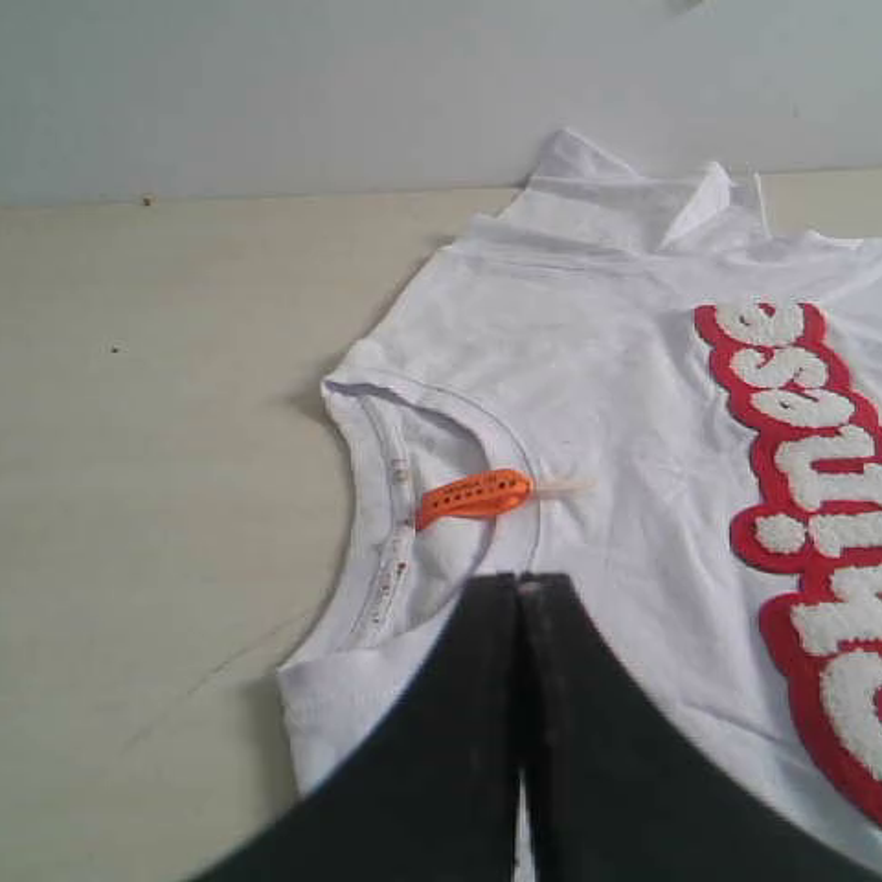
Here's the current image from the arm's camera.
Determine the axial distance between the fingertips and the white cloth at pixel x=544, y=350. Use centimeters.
36.2 centimeters
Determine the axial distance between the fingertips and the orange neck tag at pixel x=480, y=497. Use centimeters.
23.4 centimeters
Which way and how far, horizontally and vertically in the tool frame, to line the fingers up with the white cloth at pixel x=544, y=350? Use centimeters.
1.8 centimeters to the right / 7.3 centimeters down
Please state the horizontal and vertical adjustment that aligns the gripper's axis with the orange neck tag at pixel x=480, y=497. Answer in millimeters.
13 millimeters to the left / 96 millimeters down
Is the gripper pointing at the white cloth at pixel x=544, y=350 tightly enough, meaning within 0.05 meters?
No
